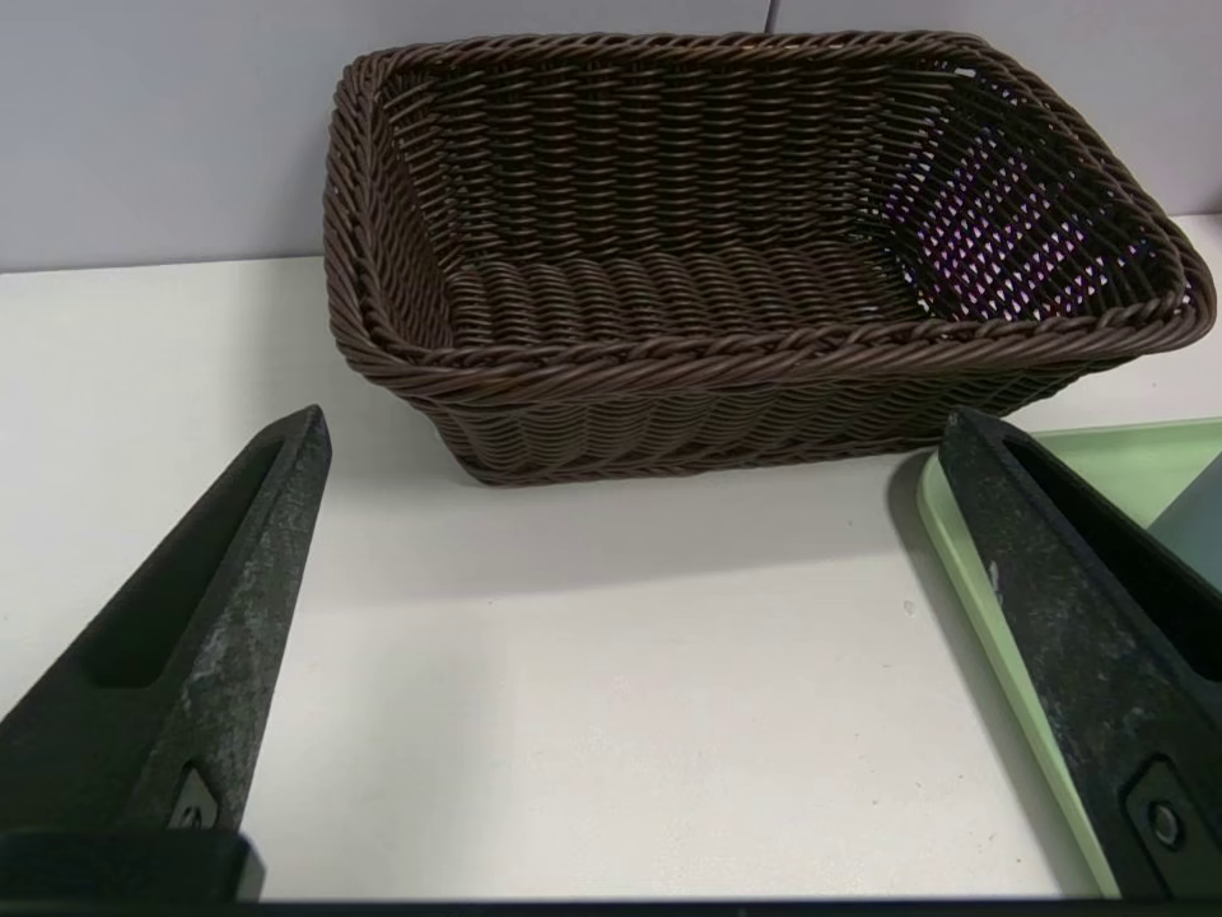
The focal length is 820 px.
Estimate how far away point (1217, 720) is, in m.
0.069
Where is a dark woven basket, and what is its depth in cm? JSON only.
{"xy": [713, 250], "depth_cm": 41.4}
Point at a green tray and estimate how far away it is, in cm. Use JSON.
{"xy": [1137, 462], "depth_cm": 34.4}
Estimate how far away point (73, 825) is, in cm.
6.1
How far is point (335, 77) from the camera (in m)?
0.354
